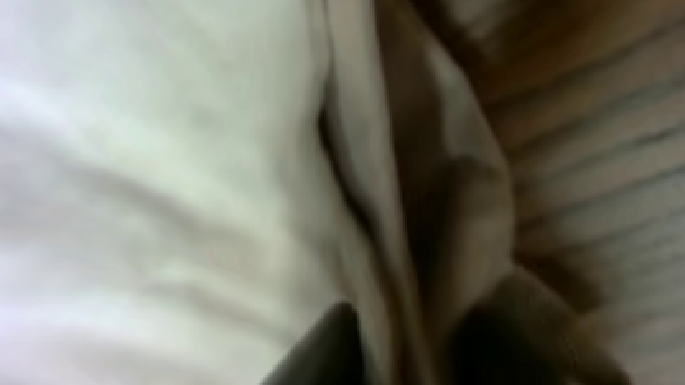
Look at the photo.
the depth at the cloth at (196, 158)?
About 10.2 cm.
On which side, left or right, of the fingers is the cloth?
Left.
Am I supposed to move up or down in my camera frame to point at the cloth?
Up.
